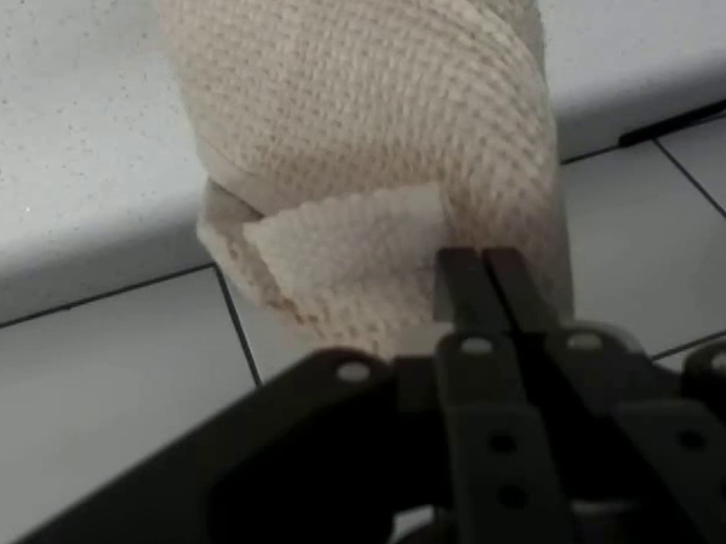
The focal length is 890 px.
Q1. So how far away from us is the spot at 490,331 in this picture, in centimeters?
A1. 13.5 centimeters

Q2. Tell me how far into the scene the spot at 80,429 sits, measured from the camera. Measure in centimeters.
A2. 61.4 centimeters

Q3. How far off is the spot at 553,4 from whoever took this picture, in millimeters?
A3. 632 millimeters

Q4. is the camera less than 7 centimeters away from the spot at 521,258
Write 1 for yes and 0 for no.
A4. 0

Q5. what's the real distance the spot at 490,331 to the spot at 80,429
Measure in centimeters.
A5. 53.4 centimeters

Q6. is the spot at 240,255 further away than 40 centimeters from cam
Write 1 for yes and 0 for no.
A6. 0

